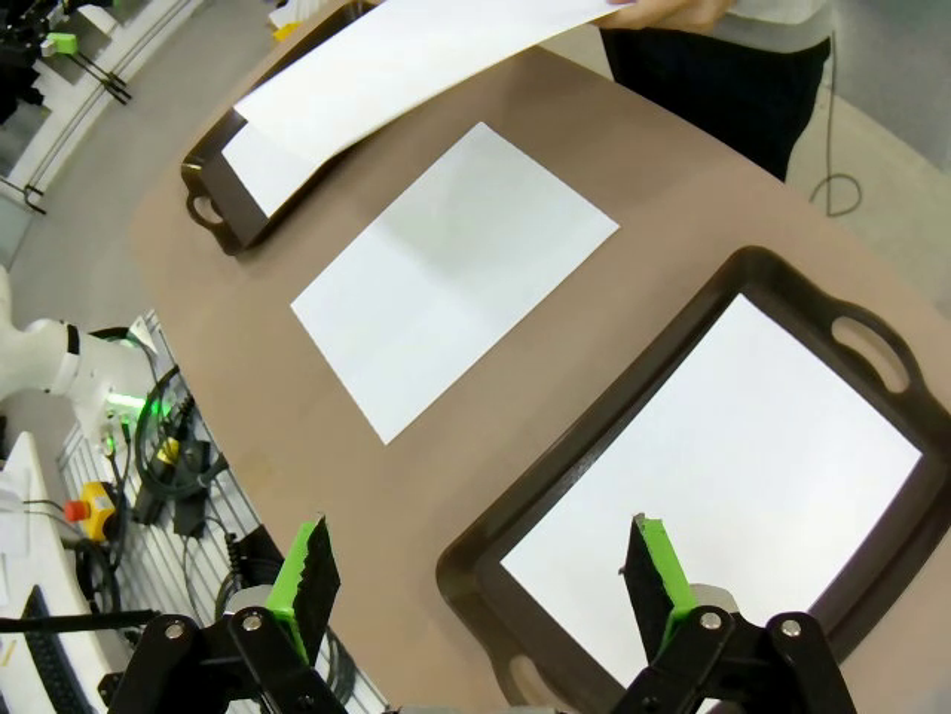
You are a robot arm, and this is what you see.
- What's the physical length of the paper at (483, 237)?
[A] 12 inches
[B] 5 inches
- A
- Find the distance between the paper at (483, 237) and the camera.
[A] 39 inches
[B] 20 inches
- B
